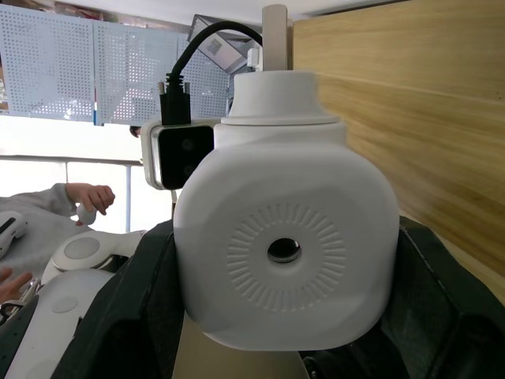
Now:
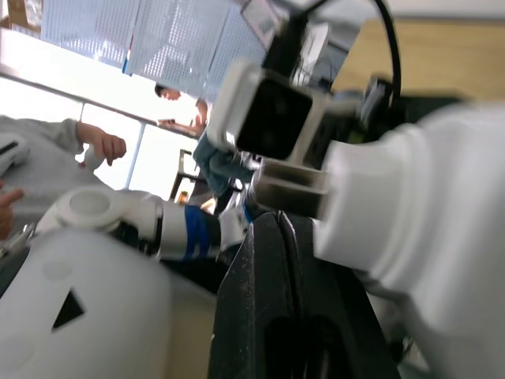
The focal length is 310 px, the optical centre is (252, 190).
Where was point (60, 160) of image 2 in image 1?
[57, 224]
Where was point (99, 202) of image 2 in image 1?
[90, 244]
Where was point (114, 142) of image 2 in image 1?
[100, 192]
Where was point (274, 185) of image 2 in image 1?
moved
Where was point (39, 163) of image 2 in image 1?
[35, 229]
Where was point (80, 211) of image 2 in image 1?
[75, 256]
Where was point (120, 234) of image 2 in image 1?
[115, 268]
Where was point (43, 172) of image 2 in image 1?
[41, 236]
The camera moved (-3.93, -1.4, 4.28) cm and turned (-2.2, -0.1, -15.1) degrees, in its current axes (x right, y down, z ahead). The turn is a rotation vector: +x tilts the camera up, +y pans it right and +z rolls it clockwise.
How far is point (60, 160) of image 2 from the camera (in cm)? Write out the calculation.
Same point in image 1: (57, 224)
Lens distortion: small
With the camera's turn undone = (57, 224) rotated by (2.2, 0.1, 15.1) degrees = (57, 160)
Shift in x = 57 - 60 = -3 px, too small to triangulate
Depth by eye ≈ 87.9 cm
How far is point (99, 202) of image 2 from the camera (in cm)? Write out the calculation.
Same point in image 1: (90, 244)
Lens distortion: small
With the camera's turn undone = (90, 244) rotated by (2.2, 0.1, 15.1) degrees = (84, 188)
Shift in x = 84 - 99 = -15 px
Pixels from centre = 84 - 252 = -168 px
Depth = (focal length * move right - pixels from centre * move ahead) / shift = (310 * (-3.93) - (-168) * 4.28) / (-15) = (-1218.3 - (-719.04)) / (-15) = -499.26 / (-15) = 33.3 cm
